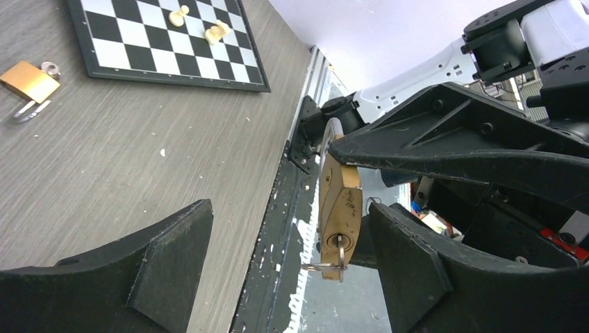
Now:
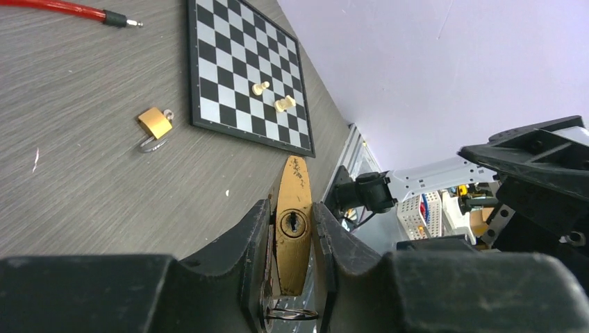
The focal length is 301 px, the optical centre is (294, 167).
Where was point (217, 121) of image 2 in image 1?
[126, 66]
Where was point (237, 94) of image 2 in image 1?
[148, 27]
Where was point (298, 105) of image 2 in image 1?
[238, 31]
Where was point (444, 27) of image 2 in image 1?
out of view
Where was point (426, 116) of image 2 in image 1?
[393, 21]
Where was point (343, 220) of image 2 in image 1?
[316, 156]
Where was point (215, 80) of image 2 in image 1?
[111, 13]
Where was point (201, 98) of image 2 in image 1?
[95, 40]
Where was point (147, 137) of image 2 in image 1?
[24, 103]
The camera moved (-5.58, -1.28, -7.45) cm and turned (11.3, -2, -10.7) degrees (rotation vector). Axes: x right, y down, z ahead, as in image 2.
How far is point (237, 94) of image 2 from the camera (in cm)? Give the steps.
Same point in image 1: (148, 27)
Lens distortion: small
With the camera's turn undone = (148, 27) rotated by (-11.3, 2, 10.7) degrees = (191, 74)
Parallax in x = 191 - 237 = -46 px
Pixels from centre = 191 - 294 = -103 px
Depth = (focal length * move right - pixels from centre * move ahead) / parallax = (301 * (-5.58) - (-103) * (-7.45)) / (-46) = (-1679.58 - 767.35) / (-46) = -2446.93 / (-46) = 53.2 cm
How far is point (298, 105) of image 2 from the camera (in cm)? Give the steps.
Same point in image 1: (238, 31)
Lens distortion: small
With the camera's turn undone = (238, 31) rotated by (-11.3, 2, 10.7) degrees = (271, 91)
Parallax in x = 271 - 298 = -27 px
Pixels from centre = 271 - 294 = -23 px
Depth = (focal length * move right - pixels from centre * move ahead) / parallax = (301 * (-5.58) - (-23) * (-7.45)) / (-27) = (-1679.58 - 171.35) / (-27) = -1850.93 / (-27) = 68.6 cm
